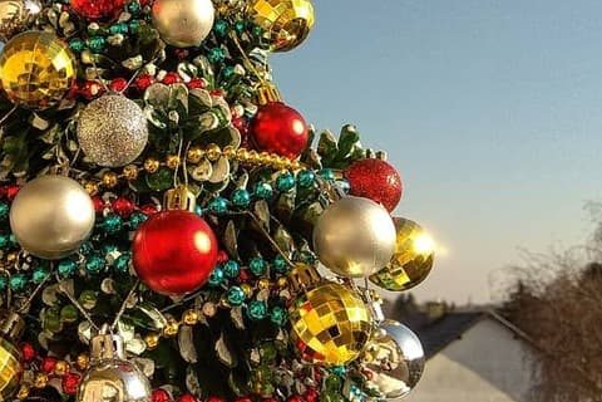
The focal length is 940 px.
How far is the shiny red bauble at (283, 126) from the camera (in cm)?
41.9
